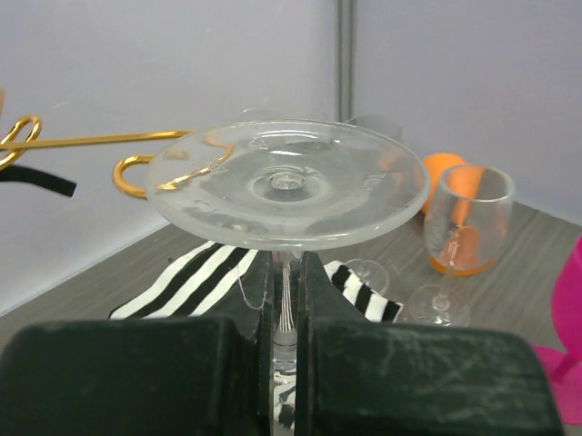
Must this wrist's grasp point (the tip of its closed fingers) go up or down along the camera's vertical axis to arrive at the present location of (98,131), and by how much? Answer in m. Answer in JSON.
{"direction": "up", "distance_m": 0.135}

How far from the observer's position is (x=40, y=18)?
38.5cm

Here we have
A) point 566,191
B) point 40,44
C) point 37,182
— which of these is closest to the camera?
point 37,182

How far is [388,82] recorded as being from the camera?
678 millimetres

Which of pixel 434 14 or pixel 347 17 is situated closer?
pixel 434 14

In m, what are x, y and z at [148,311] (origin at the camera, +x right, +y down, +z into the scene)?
(-0.173, 0.111, 0.431)

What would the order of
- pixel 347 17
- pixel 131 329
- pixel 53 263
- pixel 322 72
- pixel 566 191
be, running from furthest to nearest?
pixel 322 72 → pixel 347 17 → pixel 566 191 → pixel 53 263 → pixel 131 329

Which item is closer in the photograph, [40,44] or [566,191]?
[40,44]

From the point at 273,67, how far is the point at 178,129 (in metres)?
0.20

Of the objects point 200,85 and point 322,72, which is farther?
point 322,72

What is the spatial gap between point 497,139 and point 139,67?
557 mm

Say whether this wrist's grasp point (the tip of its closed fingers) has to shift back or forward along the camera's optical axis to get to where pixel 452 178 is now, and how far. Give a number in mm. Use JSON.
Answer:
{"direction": "forward", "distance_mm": 165}

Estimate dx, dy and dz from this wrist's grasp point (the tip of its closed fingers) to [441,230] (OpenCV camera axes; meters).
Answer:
(0.134, -0.008, 0.163)

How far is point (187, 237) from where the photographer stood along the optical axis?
0.55 metres

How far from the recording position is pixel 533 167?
1.839 ft

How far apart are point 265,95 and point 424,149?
0.32m

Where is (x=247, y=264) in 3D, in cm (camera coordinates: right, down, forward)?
(-5.8, 6.0, 47.9)

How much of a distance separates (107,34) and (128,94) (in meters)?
0.07

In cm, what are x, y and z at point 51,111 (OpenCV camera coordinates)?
(-29.1, -13.2, 42.7)

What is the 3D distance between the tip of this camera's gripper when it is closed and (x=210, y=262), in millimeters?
356

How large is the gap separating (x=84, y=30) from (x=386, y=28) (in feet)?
1.57

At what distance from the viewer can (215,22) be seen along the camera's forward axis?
1.699 feet

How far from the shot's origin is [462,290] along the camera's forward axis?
1.406 feet

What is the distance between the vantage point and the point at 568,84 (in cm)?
47.8

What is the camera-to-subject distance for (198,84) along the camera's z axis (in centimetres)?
54.2

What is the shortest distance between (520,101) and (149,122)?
21.71 inches

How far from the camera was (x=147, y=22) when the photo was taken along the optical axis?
0.46 meters
